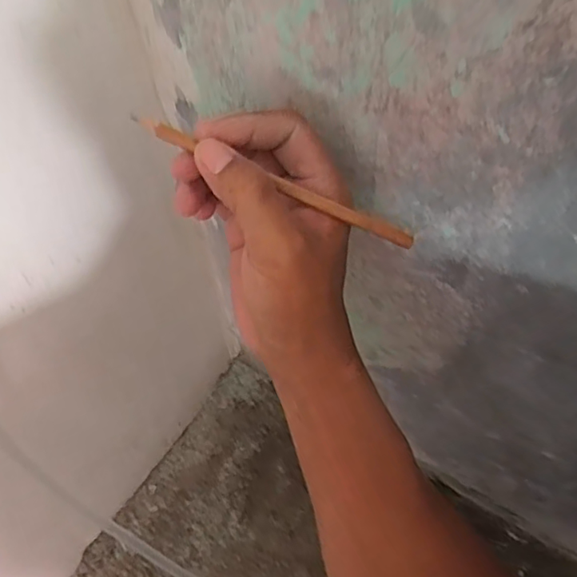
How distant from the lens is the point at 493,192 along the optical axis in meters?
0.28

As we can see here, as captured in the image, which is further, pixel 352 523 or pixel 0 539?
pixel 0 539

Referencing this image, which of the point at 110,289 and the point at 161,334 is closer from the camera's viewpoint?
the point at 110,289

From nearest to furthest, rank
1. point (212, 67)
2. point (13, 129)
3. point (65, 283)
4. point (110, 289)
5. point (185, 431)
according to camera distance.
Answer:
point (13, 129)
point (212, 67)
point (65, 283)
point (110, 289)
point (185, 431)

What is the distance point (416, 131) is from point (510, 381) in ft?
0.72

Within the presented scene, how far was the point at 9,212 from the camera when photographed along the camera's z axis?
0.32 m

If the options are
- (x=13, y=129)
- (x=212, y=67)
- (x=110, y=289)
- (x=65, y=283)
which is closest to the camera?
(x=13, y=129)

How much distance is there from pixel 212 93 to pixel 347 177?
101mm

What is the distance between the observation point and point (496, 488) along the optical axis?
567 millimetres

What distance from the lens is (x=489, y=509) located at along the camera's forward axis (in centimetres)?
62.3

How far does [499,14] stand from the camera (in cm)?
20.7

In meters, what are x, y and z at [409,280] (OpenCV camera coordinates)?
(0.084, -0.006, 0.377)

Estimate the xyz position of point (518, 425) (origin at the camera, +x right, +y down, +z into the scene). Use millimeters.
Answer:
(190, 113, 449)

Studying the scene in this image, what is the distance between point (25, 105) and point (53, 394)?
0.761ft

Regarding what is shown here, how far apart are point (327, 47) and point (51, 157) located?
174 millimetres

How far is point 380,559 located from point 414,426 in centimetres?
29.1

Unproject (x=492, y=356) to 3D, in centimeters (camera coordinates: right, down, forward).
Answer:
(14.7, 4.9, 39.2)

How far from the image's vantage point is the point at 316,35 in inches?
10.34

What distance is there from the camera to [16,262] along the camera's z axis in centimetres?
33.8

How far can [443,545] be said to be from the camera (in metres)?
0.30

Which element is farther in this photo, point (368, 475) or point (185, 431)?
point (185, 431)

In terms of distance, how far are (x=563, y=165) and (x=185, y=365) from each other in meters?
0.46

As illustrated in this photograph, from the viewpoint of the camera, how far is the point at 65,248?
1.202 feet
